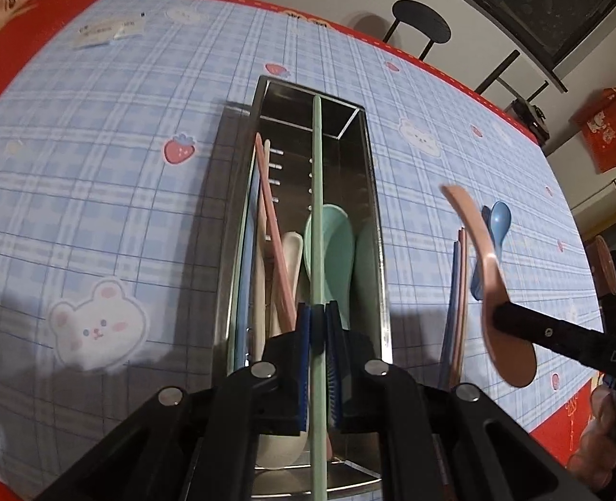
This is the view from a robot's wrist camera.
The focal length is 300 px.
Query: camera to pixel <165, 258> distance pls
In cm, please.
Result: 16.9 centimeters or so.
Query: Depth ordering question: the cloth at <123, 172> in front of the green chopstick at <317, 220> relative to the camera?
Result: no
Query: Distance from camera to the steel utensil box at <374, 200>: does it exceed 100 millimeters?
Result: yes
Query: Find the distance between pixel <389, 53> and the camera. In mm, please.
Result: 421 millimeters or so.
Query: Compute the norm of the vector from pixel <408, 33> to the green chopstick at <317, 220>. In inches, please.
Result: Somewhere around 51.6 inches.
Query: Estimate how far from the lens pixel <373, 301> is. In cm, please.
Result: Maybe 17.0 centimeters.
